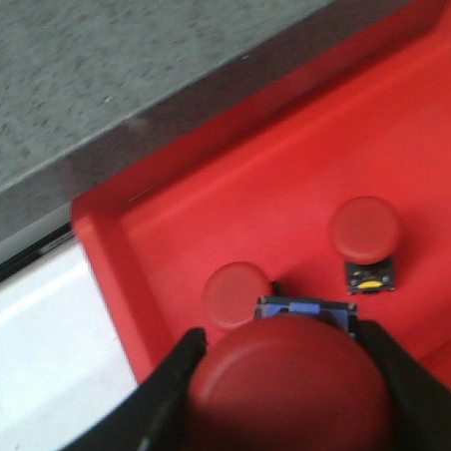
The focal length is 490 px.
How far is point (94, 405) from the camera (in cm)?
33.1
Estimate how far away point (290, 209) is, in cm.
35.7
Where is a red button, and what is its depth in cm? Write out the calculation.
Location: (287, 396)
Opposite edges: (189, 397), (388, 397)
Apparent span = 388 - 189 = 199 px
Actual span ~ 3.4 cm
Depth = focal length * actual span / apparent span = 490 * 3.4 / 199 = 8.4 cm
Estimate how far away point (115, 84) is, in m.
0.310
